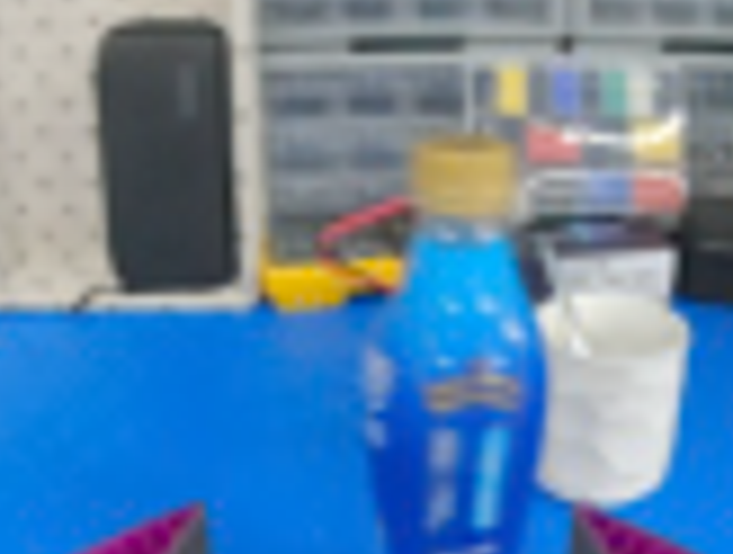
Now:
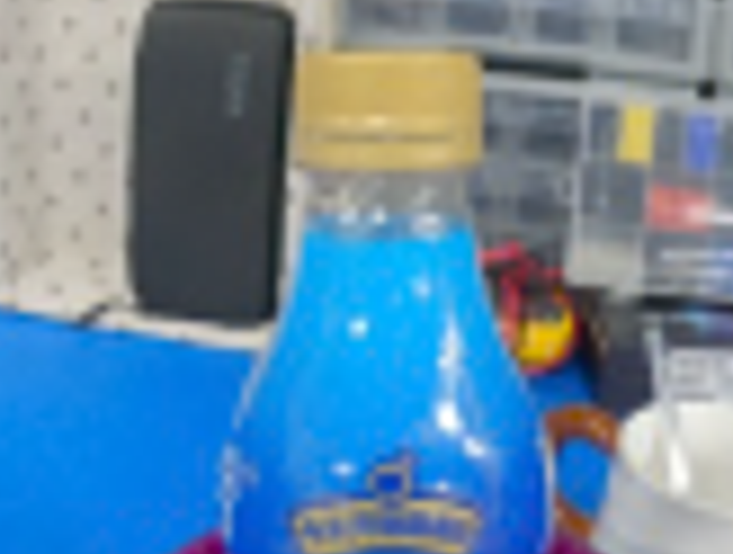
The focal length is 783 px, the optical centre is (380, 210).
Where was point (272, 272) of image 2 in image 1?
[227, 240]
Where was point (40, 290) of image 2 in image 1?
[29, 287]
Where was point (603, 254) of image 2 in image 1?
hidden
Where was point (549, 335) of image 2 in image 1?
hidden
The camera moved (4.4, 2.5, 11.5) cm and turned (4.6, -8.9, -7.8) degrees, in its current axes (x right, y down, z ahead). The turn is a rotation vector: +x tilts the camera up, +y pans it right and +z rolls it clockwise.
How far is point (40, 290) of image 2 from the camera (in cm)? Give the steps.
In image 1: (29, 287)
Lens distortion: too large to triangulate
Depth by eye: about 56.0 cm
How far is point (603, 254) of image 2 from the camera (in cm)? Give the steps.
In image 1: hidden, so can't triangulate
Depth by eye: about 50.2 cm
